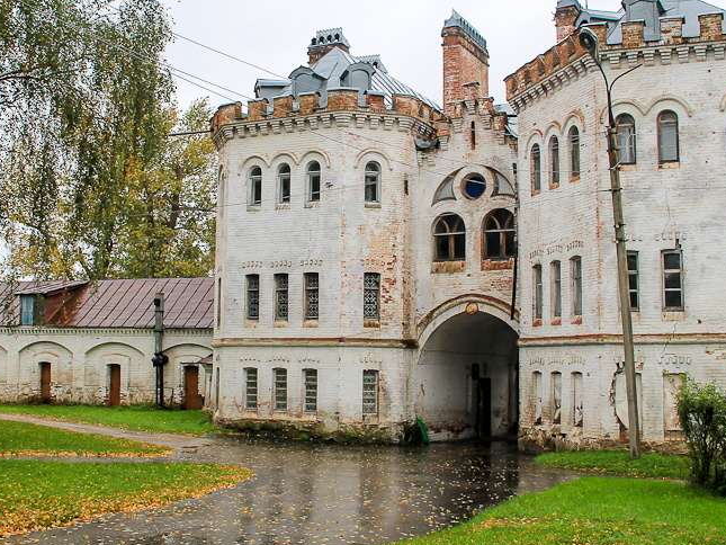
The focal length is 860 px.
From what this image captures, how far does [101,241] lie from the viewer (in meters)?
27.4

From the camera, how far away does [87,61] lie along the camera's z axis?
19569 mm

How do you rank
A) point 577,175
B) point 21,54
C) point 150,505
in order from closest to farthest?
point 150,505 → point 21,54 → point 577,175

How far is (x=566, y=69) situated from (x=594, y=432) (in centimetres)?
955

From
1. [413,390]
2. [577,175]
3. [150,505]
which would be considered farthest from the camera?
[413,390]

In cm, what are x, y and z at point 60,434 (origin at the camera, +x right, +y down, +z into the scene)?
(-812, 433, 2325)

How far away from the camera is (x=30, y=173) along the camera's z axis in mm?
19986

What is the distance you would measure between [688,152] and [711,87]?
5.61ft

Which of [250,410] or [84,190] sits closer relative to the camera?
[84,190]

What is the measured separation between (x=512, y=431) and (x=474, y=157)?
10034 mm

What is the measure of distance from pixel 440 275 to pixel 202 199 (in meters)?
19.4

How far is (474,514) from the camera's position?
45.4ft

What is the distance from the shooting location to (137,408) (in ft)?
115

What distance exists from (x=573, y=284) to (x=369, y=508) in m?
10.9

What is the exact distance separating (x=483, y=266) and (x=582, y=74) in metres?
6.95

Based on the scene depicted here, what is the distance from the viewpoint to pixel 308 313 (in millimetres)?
27401

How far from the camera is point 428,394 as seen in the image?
2797 centimetres

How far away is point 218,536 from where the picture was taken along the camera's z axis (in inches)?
450

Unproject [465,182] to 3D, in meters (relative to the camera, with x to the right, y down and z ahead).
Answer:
(3.30, -2.89, 27.81)

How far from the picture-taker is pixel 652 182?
21.7m

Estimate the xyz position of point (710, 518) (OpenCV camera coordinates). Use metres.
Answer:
(4.84, 3.42, 12.09)

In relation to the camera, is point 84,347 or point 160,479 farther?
point 84,347
